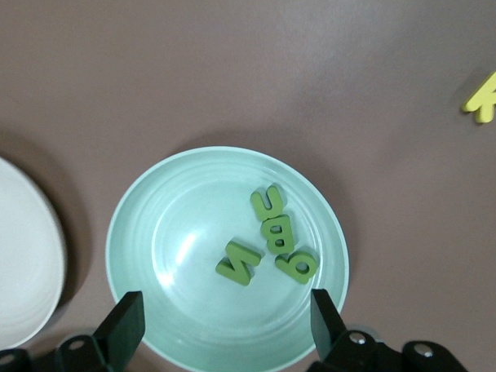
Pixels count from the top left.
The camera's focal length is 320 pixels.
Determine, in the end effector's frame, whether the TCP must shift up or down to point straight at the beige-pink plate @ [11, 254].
Down.

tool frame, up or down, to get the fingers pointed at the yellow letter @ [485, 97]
Up.

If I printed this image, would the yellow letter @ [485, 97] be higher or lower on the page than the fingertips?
Higher.

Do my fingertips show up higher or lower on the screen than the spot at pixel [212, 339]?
Higher.

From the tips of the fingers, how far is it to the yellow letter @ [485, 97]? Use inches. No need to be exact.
9 inches.

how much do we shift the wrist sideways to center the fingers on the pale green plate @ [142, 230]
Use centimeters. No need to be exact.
Left 8 centimeters.

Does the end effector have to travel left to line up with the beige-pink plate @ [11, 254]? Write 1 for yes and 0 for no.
1

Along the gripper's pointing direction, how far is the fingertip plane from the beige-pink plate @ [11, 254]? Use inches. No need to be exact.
5 inches.

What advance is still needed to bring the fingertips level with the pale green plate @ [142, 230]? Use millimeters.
113 millimeters.

